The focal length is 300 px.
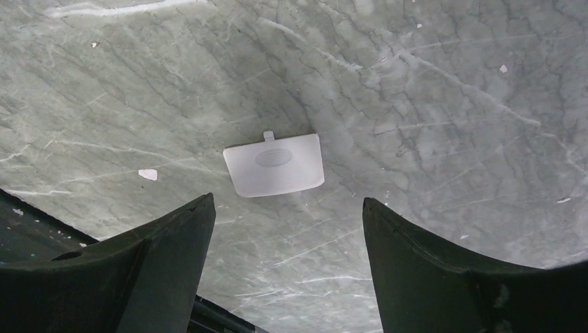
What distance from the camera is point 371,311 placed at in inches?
11.82

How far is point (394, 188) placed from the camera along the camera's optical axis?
183 millimetres

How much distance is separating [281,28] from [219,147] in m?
0.067

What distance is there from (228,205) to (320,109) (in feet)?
0.273

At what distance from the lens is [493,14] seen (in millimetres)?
118

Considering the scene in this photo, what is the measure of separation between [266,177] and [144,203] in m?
0.076

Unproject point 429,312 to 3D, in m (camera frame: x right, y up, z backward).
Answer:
(0.033, -0.036, -0.073)

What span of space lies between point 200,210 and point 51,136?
0.276ft

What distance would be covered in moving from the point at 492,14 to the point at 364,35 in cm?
5.2

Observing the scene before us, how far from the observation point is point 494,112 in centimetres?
15.0

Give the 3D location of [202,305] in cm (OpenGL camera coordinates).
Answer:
(-8.2, -12.3, -27.0)

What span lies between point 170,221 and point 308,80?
0.263 feet

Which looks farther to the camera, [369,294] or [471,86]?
[369,294]

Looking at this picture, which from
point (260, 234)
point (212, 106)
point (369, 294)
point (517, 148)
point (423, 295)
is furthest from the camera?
point (369, 294)

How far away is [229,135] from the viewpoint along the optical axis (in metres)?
0.150

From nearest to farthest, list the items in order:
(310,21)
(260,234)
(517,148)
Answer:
(310,21) → (517,148) → (260,234)

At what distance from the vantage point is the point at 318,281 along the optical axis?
25.2cm

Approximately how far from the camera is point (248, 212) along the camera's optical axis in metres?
0.189

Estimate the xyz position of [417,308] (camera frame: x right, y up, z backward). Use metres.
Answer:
(0.033, -0.038, -0.080)

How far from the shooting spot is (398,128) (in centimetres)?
15.3

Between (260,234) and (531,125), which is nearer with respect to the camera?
(531,125)

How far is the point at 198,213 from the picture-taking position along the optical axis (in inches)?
4.99

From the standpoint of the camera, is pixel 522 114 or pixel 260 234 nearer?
pixel 522 114
